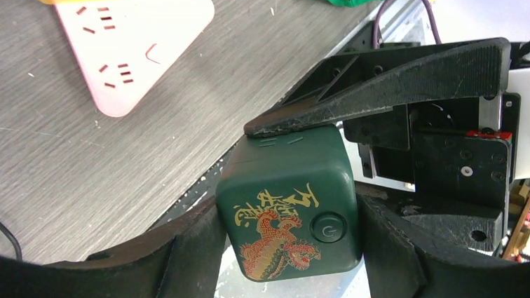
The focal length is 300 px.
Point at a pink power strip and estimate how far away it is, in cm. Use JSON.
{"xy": [132, 32], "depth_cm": 23.9}
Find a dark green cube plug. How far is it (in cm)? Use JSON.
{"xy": [285, 186], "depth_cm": 11.7}
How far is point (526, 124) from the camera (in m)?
0.147
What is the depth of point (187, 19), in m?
0.257
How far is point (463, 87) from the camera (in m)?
0.131
